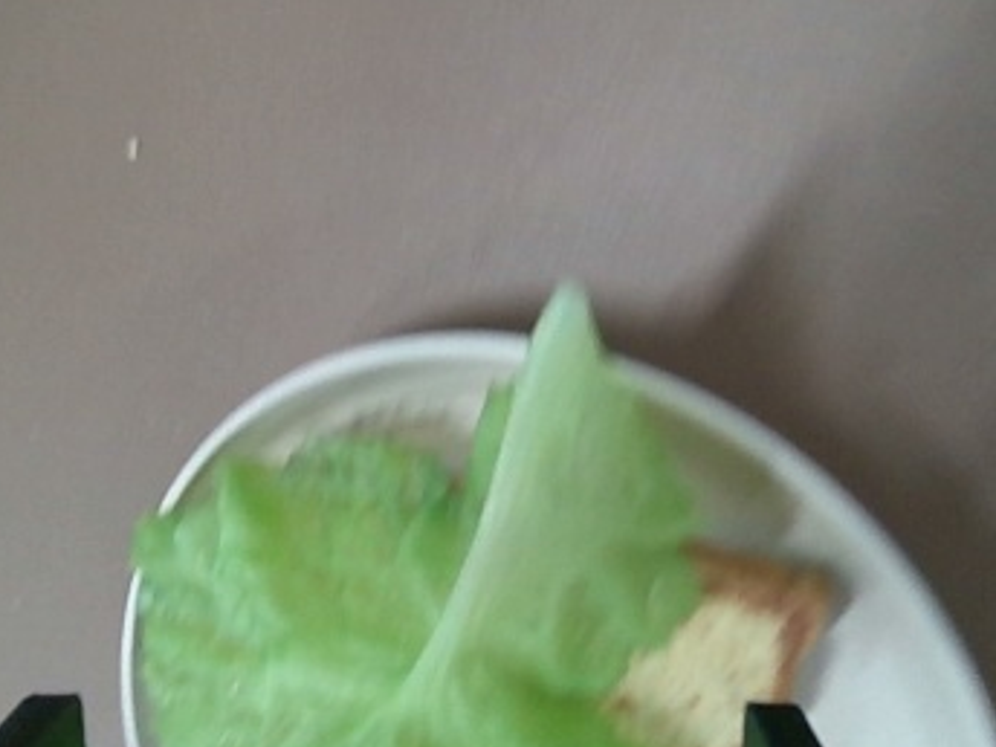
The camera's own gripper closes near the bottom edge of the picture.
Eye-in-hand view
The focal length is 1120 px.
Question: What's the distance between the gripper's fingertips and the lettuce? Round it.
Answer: About 5 centimeters.

